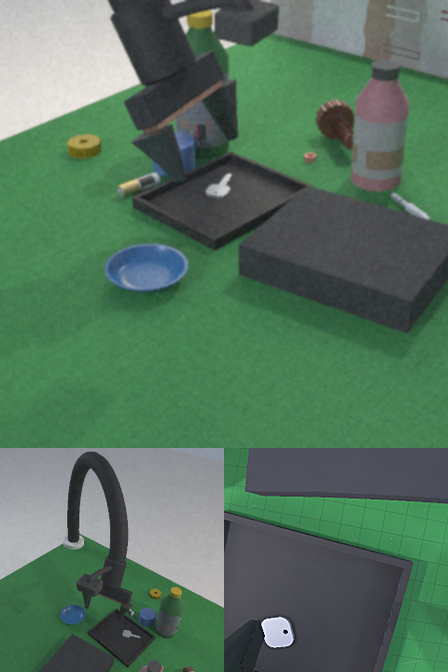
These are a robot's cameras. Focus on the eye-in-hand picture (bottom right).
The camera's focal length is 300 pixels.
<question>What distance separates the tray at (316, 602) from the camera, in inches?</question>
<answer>It's 8.9 in away.</answer>
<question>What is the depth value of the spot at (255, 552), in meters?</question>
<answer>Roughly 0.230 m.</answer>
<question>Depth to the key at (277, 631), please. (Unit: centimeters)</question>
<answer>That's 23.1 cm.</answer>
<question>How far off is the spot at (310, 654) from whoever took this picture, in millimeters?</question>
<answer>About 233 mm.</answer>
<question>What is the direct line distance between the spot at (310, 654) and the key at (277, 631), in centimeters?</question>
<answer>approx 3.1 cm</answer>
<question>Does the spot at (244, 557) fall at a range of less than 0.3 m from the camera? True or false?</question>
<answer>true</answer>
